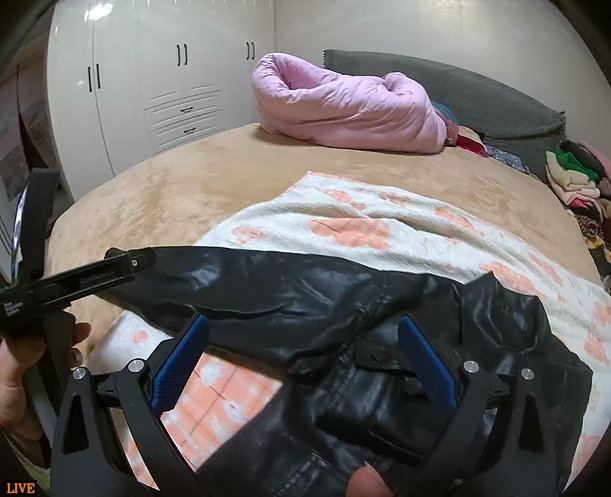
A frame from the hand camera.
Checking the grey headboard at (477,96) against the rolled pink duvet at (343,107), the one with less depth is the rolled pink duvet.
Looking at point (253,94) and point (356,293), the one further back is point (253,94).
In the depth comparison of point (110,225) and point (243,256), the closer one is point (243,256).
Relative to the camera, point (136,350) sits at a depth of 21.4 cm.
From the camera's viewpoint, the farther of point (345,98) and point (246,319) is point (345,98).
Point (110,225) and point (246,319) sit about 49.1 cm from each other.
